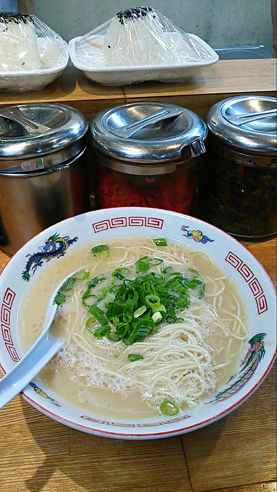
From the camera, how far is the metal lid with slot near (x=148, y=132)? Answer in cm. roughly 45.2cm
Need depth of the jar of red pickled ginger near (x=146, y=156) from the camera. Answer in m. roughly 0.416m
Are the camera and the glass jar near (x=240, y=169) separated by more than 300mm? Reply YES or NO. YES
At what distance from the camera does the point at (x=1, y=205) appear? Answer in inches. roughly 17.6in
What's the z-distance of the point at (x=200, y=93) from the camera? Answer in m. roughly 0.506m
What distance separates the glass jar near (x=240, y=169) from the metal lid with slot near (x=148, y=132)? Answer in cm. roughly 9.9cm
